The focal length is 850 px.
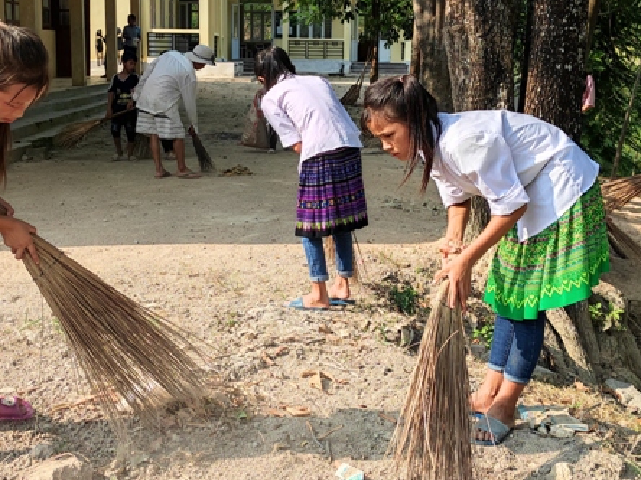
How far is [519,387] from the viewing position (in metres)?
2.80

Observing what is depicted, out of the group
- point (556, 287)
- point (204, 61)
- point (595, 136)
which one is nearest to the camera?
point (556, 287)

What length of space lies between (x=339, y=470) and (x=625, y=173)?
9881 mm

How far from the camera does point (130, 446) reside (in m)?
2.69

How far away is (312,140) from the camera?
383 centimetres

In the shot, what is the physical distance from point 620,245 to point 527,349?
2.62m

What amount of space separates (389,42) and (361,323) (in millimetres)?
10538

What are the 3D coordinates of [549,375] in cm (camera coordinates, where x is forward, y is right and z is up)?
(384, 100, -60)

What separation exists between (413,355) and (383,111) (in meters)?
1.44

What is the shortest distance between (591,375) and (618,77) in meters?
6.07

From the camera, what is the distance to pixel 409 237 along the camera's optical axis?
5.61 metres

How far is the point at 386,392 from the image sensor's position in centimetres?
318

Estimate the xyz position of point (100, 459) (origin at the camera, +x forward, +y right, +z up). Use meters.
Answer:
(2.63, -0.69, -0.69)

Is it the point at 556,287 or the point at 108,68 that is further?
the point at 108,68

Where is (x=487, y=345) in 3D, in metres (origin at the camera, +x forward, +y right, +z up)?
(3.98, 0.76, -0.48)

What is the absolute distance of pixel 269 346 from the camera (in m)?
3.50

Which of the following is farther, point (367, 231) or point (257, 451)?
point (367, 231)

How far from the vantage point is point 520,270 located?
2.70 meters

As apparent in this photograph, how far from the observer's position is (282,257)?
5009 mm

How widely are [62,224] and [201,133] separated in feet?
18.6

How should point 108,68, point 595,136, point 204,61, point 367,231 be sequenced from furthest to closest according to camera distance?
point 108,68 > point 595,136 > point 204,61 > point 367,231

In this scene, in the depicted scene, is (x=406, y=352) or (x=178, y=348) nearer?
(x=178, y=348)

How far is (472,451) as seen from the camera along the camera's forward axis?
9.02ft
